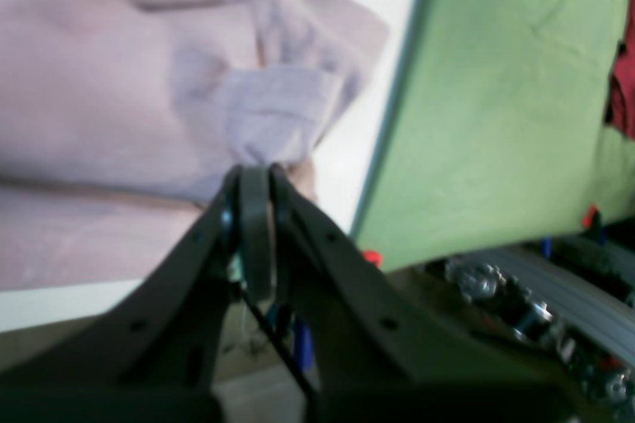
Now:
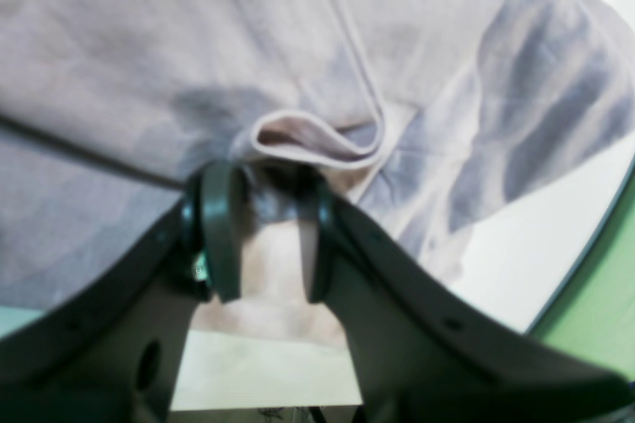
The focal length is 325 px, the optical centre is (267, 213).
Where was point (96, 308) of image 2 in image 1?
on the gripper
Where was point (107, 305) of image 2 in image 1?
on the gripper
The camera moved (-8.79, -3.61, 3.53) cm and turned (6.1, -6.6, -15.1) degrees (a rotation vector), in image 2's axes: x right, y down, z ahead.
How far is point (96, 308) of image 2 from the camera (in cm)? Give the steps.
In image 1: it moves with the camera, so can't triangulate
Estimated depth ≈ 6.1 cm
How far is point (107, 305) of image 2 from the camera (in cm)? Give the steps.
In image 1: it moves with the camera, so can't triangulate
Estimated depth ≈ 6.2 cm
